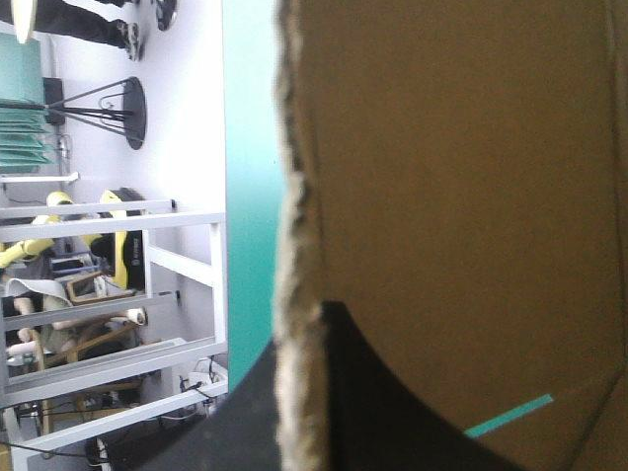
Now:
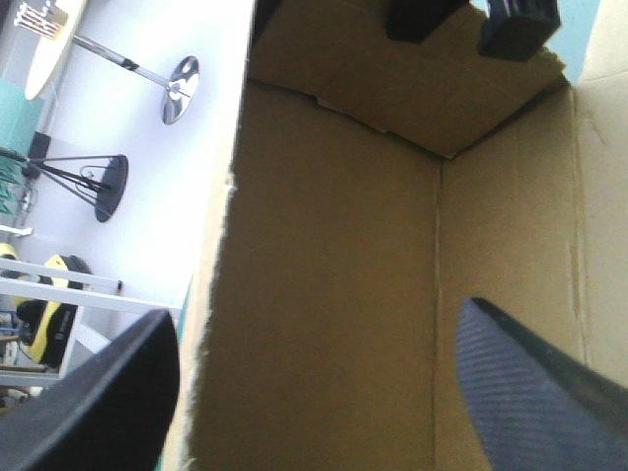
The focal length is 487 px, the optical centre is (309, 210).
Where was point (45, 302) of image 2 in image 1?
[113, 235]
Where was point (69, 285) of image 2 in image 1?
[128, 214]
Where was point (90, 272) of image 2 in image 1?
[142, 198]
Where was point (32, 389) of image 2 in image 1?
[128, 312]
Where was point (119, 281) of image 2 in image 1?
[172, 200]
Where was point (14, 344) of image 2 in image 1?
[100, 278]
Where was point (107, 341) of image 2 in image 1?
[178, 256]
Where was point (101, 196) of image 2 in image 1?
[127, 124]
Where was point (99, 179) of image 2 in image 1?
[119, 107]
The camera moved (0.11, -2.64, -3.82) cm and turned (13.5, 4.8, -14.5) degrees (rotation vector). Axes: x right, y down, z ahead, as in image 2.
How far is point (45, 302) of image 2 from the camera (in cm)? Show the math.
Match in image 1: (113, 235)
Lens distortion: small
Without the rotation = (113, 235) rotated by (-13.5, -4.8, 14.5) degrees = (42, 296)
Disparity in y = 296 - 302 = -6 px, too small to triangulate
Depth ≈ 197.1 cm
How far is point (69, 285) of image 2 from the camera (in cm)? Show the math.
Match in image 1: (128, 214)
Lens distortion: small
Without the rotation = (128, 214) rotated by (-13.5, -4.8, 14.5) degrees = (66, 278)
Disparity in y = 278 - 285 = -7 px, too small to triangulate
Depth ≈ 186.7 cm
